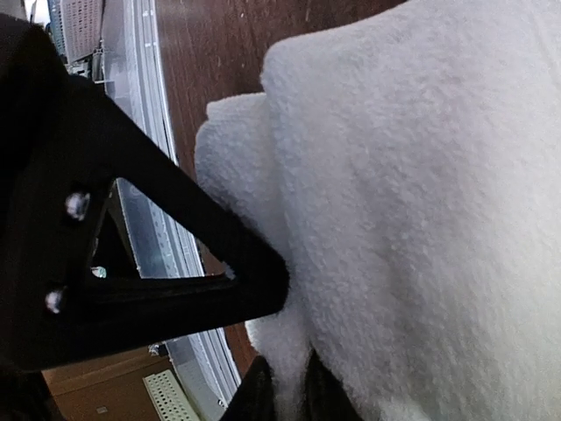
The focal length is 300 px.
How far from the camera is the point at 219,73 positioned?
0.424 ft

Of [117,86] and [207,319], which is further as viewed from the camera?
[117,86]

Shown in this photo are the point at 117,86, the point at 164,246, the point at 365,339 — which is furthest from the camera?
the point at 117,86

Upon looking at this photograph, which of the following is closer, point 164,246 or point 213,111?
point 213,111

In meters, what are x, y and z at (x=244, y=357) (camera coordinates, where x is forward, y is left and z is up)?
(0.191, 0.028, -0.105)

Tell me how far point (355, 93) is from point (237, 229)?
44mm

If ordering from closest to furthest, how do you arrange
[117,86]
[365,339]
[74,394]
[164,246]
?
[365,339]
[164,246]
[117,86]
[74,394]

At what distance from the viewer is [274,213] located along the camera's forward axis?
0.261 feet

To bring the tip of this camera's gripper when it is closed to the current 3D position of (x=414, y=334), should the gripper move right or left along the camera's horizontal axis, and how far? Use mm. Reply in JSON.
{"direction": "right", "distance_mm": 30}

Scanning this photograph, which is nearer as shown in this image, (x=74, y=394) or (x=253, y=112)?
(x=253, y=112)

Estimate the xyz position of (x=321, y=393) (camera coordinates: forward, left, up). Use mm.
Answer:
(70, -10, -50)

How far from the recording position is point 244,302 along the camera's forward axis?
0.08 m

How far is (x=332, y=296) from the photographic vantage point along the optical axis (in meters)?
0.07

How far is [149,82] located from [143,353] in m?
2.61

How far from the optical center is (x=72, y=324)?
46 mm

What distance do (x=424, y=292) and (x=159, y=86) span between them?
22.9 centimetres

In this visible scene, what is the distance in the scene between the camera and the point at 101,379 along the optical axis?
188.0 cm

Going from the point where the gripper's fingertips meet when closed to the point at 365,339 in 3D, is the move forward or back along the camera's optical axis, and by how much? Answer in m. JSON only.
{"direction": "back", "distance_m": 0.021}

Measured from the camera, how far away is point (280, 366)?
0.08 metres

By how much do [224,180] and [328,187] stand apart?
3.0 centimetres

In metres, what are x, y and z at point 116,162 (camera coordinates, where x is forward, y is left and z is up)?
(0.051, 0.033, 0.009)

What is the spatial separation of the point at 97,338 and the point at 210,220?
0.04m

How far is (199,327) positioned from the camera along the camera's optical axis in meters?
0.07

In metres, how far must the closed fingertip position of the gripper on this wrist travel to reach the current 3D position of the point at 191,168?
0.14

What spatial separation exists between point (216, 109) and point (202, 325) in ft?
0.20

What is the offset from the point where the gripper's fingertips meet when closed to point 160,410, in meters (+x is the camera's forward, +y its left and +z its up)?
(0.454, 0.294, -0.422)

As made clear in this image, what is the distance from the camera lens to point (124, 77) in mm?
332
